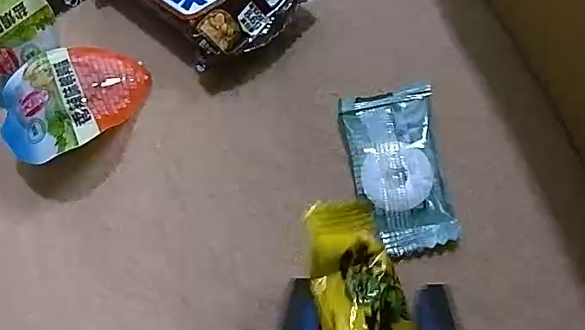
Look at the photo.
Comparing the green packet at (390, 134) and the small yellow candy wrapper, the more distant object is the green packet.
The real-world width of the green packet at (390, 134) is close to 2.3 centimetres.
